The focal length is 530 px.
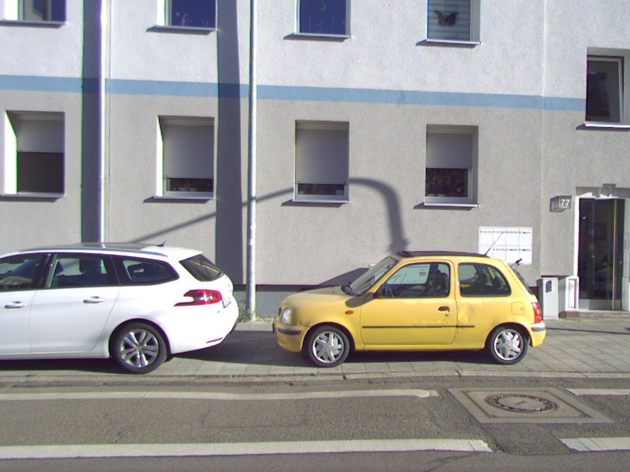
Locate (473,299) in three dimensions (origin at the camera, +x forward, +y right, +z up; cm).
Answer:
(669, 204, -78)

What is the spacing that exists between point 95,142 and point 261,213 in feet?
10.7

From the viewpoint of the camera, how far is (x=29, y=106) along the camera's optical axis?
33.3 ft

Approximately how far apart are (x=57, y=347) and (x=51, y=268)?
91cm

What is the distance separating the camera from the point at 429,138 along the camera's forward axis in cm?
1047

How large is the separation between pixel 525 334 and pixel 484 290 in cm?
82

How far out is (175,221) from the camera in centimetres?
1011

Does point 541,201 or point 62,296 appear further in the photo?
point 541,201

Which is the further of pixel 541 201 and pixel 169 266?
pixel 541 201

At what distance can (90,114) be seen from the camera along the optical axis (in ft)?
33.3

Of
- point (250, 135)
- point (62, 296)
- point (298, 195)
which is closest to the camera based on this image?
point (62, 296)

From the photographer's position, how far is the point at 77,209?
33.2ft

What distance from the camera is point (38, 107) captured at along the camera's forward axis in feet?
33.2

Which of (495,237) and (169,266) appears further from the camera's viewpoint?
(495,237)

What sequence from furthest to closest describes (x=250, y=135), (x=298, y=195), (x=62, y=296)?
(x=298, y=195) > (x=250, y=135) > (x=62, y=296)

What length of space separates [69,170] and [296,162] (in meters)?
4.13

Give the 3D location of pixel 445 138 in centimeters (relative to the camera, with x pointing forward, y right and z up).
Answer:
(1049, 261, 188)

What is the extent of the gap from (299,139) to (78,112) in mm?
4028

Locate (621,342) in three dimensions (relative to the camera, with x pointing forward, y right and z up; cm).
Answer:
(781, 472, -158)

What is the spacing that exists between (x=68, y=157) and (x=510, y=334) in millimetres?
8199

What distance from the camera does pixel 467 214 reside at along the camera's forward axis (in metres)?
10.1

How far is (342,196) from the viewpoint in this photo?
414 inches

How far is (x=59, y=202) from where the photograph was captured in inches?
399
